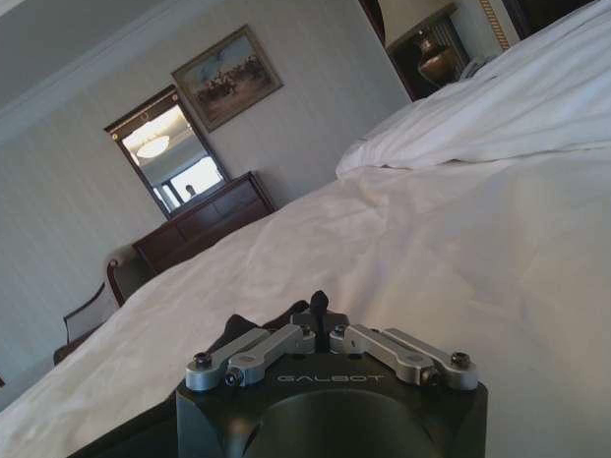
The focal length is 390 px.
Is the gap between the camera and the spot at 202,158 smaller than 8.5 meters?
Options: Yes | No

Yes

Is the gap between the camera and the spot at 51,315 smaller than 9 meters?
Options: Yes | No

Yes

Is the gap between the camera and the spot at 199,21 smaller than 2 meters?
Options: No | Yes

No

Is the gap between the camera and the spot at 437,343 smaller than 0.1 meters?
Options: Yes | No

No

